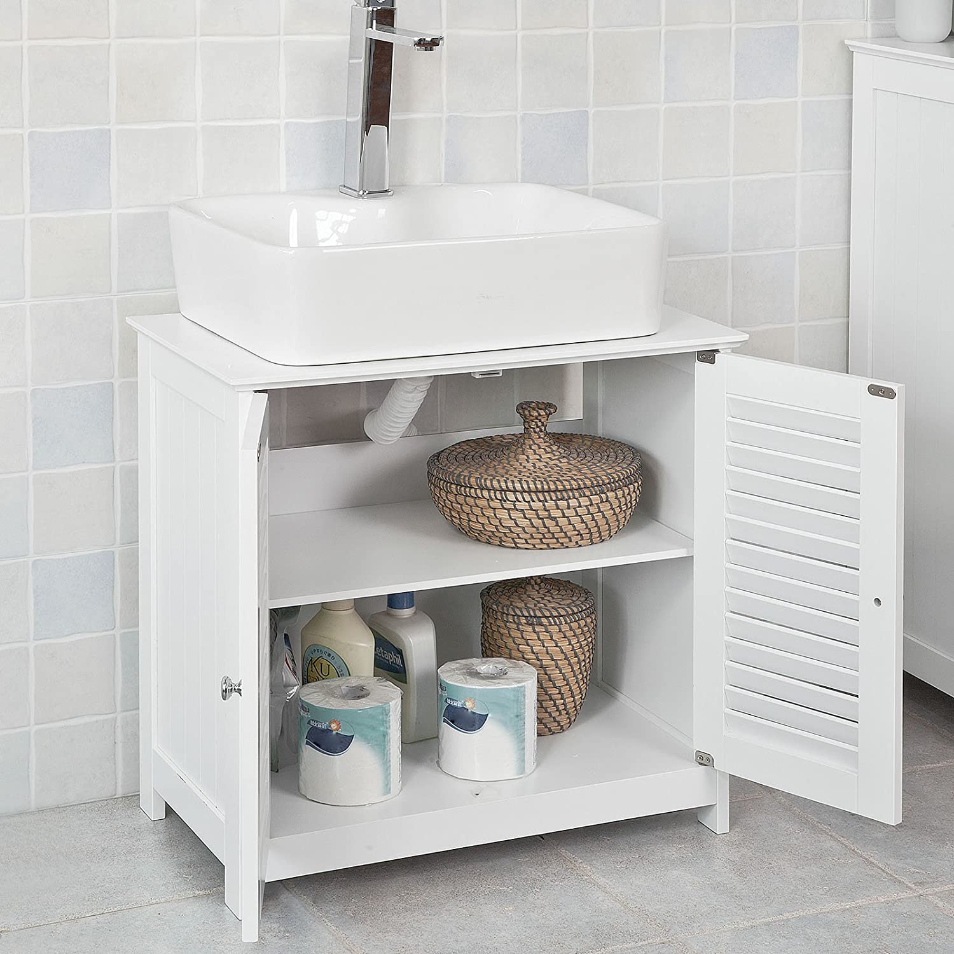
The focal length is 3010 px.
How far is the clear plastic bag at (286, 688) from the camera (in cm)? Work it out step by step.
Endpoints: (279, 609), (277, 770)
Actual size ≈ 22.4 cm
Size in the image = sqrt((279 - 277)^2 + (770 - 609)^2) = 161 px
Distance from the camera = focal length * actual size / size in the image = 3010 * 22.4 / 161 = 418.8 cm
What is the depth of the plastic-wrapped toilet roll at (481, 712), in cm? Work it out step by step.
Endpoints: (487, 658), (487, 782)
Actual size ≈ 16.7 cm
Size in the image = 782 - 658 = 124 px
Distance from the camera = focal length * actual size / size in the image = 3010 * 16.7 / 124 = 405.4 cm
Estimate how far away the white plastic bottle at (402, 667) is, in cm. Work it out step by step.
Endpoints: (397, 593), (415, 742)
Actual size ≈ 21.7 cm
Size in the image = sqrt((415 - 397)^2 + (742 - 593)^2) = 150 px
Distance from the camera = focal length * actual size / size in the image = 3010 * 21.7 / 150 = 435.4 cm
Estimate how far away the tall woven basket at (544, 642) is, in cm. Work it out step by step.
Endpoints: (539, 577), (539, 736)
Actual size ≈ 22.9 cm
Size in the image = 736 - 577 = 159 px
Distance from the camera = focal length * actual size / size in the image = 3010 * 22.9 / 159 = 433.5 cm
